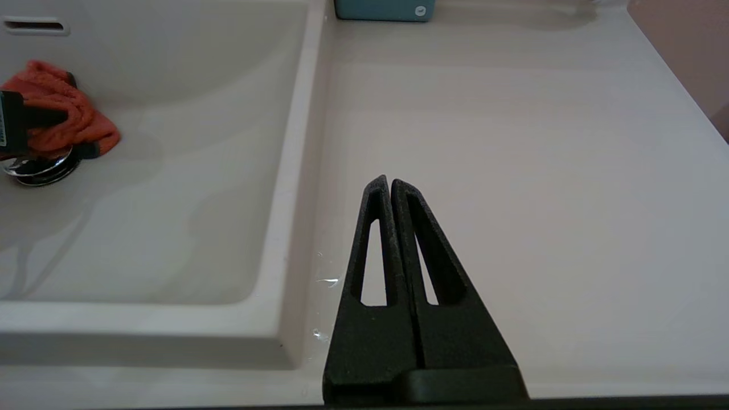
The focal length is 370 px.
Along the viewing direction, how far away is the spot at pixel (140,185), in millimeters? About 361 millimeters
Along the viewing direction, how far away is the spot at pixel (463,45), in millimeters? About 411 millimeters
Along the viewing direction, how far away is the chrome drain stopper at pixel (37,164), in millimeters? About 367 millimeters
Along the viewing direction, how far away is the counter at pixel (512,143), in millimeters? About 332 millimeters
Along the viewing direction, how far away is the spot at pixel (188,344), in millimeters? About 202 millimeters
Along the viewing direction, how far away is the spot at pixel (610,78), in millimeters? About 383 millimeters
